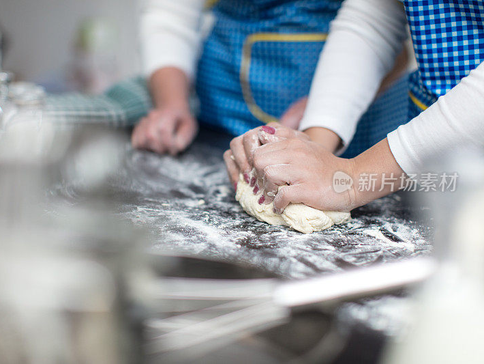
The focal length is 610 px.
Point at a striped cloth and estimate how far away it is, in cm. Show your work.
Location: (101, 106)
Edge pixels: (44, 113), (150, 100)
Apparent size = √((150 - 44)² + (113 - 100)²) = 107 px
True size ≈ 24.0 cm
Distance = focal length × true size / apparent size = 610 × 24.0 / 107 = 136.8 cm
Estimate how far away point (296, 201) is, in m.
0.91
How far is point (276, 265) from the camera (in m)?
0.81
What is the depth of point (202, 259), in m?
0.83
